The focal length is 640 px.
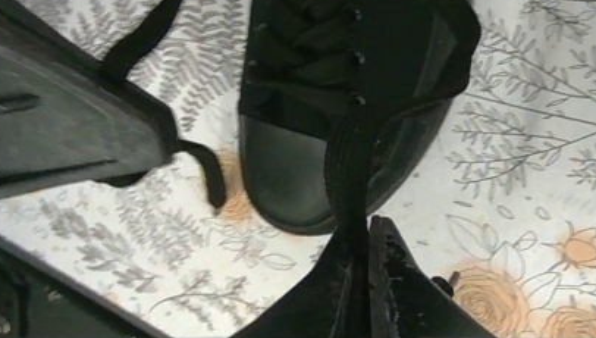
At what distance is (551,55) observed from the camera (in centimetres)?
23.3

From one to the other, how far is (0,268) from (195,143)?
0.773 ft

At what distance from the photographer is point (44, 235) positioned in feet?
1.50

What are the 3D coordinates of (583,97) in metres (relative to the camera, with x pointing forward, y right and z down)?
(0.230, 0.109, -0.027)

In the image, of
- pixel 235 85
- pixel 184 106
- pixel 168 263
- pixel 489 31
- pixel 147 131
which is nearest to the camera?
pixel 147 131

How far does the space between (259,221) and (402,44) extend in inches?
5.67

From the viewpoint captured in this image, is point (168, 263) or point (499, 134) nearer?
point (499, 134)

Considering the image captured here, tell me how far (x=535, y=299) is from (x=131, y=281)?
10.02 inches

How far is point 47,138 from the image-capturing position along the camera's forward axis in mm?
181

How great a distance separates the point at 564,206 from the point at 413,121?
0.07 m

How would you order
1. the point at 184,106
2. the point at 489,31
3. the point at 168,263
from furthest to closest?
the point at 168,263 > the point at 184,106 > the point at 489,31

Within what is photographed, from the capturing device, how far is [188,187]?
364 millimetres

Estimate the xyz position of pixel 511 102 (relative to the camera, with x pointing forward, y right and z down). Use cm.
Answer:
(24.7, 8.6, -2.7)

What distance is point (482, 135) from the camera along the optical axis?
0.845 ft

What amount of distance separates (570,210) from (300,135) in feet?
0.37

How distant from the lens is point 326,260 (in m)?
0.11

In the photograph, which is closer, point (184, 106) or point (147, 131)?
point (147, 131)

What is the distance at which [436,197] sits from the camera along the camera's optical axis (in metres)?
0.28

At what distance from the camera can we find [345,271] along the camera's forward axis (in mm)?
106

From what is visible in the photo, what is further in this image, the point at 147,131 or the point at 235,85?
the point at 235,85

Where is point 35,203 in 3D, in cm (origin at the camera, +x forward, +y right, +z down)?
(45.1, -17.5, 2.3)

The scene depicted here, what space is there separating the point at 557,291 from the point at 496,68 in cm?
9.6

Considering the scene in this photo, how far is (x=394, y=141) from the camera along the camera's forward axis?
0.25 meters
